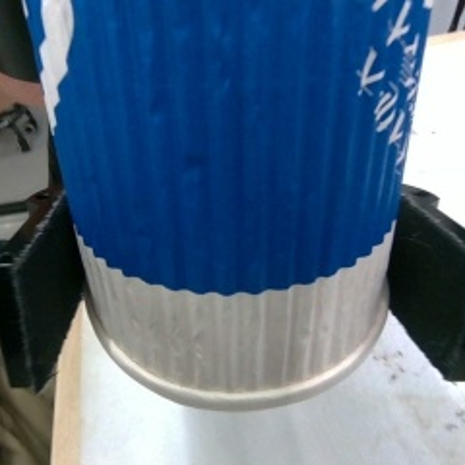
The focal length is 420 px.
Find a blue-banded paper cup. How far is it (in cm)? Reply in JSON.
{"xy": [231, 101], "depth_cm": 5.7}
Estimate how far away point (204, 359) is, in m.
0.08
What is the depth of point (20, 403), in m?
0.28
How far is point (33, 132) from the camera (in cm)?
214.6
